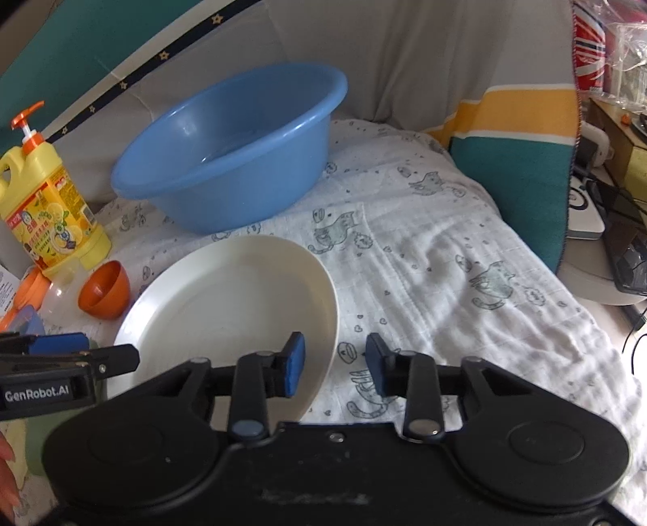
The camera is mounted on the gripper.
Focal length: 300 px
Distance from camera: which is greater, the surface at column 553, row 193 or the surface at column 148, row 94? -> the surface at column 148, row 94
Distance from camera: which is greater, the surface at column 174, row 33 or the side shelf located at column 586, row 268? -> the surface at column 174, row 33
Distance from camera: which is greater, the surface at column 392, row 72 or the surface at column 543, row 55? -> the surface at column 392, row 72
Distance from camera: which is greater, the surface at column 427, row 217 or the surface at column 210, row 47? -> the surface at column 210, row 47
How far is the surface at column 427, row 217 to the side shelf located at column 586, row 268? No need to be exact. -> about 177 mm
